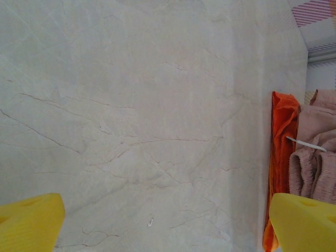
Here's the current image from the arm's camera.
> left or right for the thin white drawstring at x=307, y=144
right
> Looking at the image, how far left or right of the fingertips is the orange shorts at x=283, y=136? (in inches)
right: 9.8 inches
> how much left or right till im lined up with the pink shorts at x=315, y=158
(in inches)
right: 11.0 inches
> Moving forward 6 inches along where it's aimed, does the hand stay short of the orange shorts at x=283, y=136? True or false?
true
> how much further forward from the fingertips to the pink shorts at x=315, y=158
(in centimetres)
24.7 centimetres
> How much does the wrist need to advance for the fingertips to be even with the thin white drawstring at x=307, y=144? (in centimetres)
26.7 centimetres
